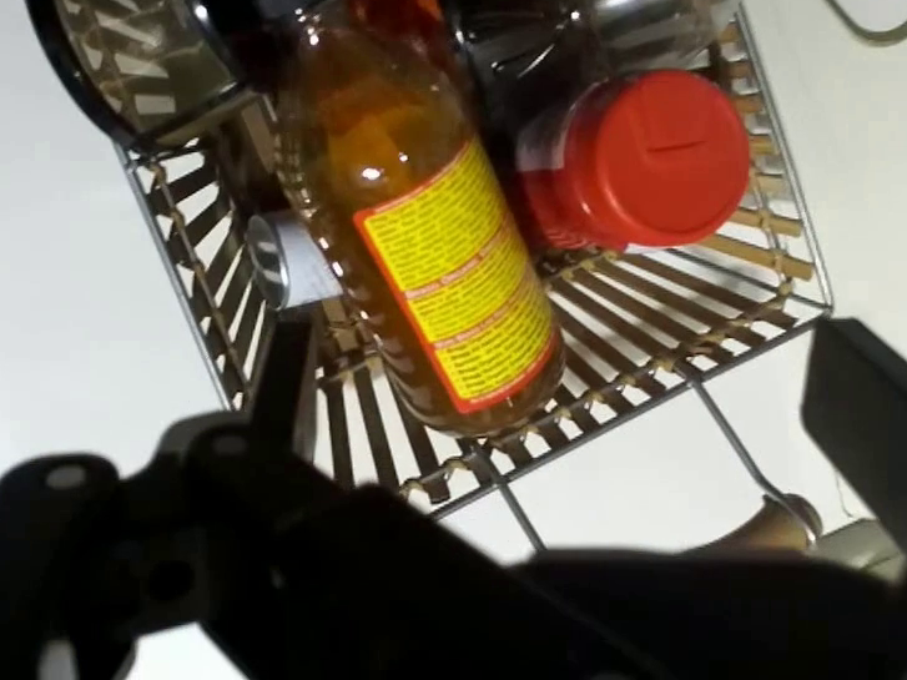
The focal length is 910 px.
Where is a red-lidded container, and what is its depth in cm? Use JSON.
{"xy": [630, 154], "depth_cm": 31.8}
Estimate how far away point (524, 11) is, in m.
0.37
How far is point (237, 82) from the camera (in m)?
0.30
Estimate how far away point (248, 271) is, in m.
0.39
